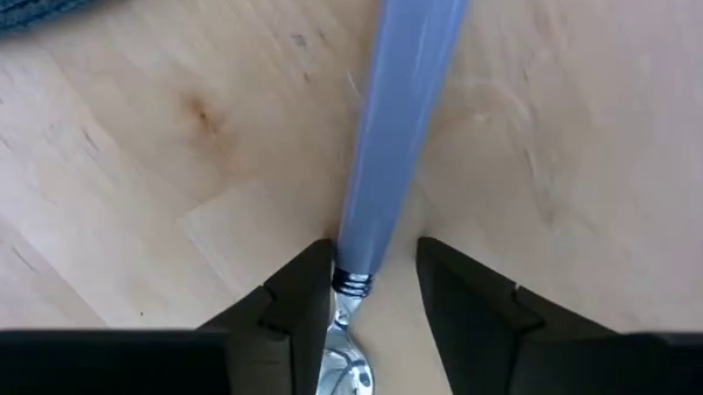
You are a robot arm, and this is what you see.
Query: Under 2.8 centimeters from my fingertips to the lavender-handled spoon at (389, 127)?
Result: Nope.
